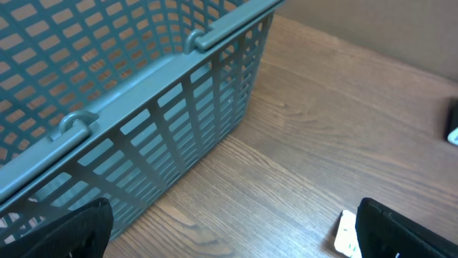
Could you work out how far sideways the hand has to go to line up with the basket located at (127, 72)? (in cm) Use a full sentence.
Measured left/right from the fingertips, the basket sits 19.9 centimeters to the left.
